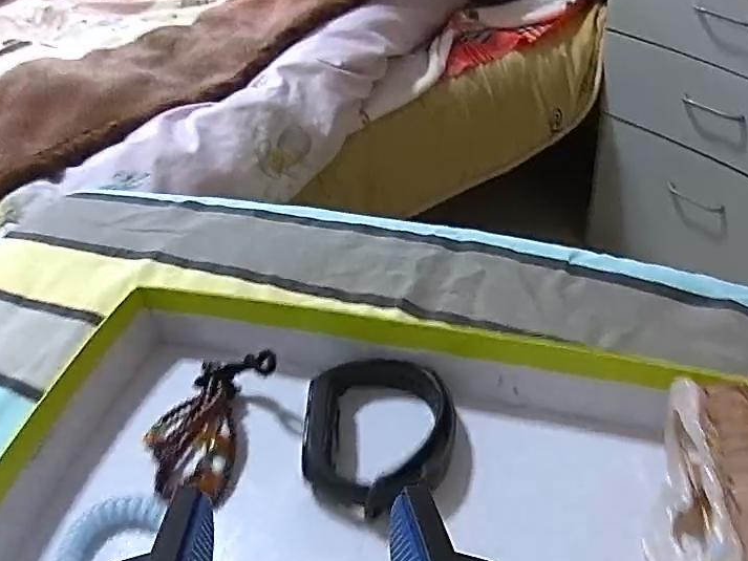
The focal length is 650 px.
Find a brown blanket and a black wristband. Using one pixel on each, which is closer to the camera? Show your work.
Brown blanket: at (6, 88), depth ~ 70.2 cm
Black wristband: at (426, 467), depth ~ 20.6 cm
Comparison: 20.6 < 70.2
Answer: black wristband
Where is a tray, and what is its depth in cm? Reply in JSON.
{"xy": [549, 491], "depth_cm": 20.9}
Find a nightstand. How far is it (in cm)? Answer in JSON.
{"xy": [741, 55], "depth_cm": 63.0}
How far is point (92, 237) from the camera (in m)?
0.372
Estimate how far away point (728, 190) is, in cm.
75.6
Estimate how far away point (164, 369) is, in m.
0.278
